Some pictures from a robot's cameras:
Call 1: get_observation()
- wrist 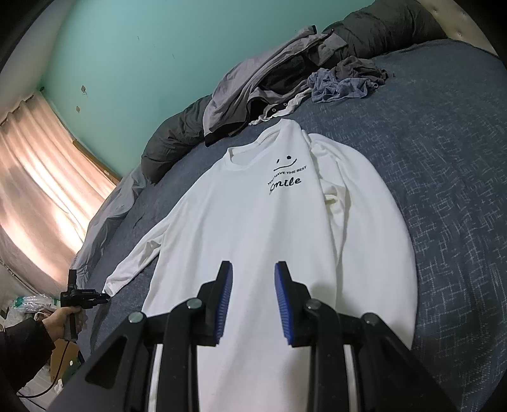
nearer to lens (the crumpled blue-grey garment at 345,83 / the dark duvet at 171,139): The crumpled blue-grey garment
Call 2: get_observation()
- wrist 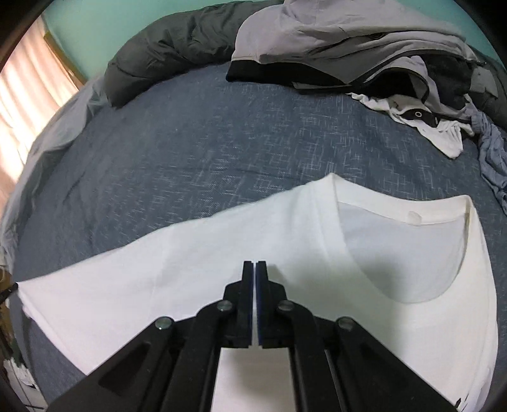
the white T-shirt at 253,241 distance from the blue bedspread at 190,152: 160 mm
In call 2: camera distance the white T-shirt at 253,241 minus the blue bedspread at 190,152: -86 mm
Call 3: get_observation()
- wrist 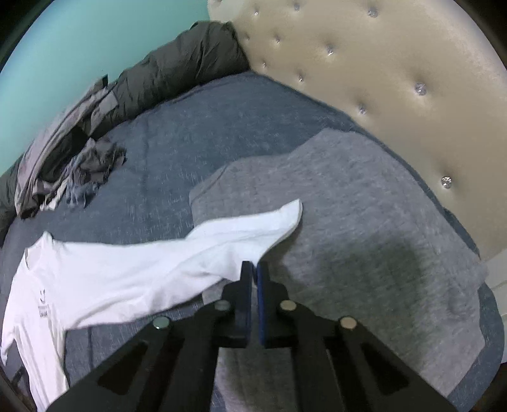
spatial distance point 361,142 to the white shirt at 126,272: 345 mm
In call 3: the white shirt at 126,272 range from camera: 232 mm
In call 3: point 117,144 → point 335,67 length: 635 mm
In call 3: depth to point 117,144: 482 mm
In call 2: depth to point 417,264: 116 mm
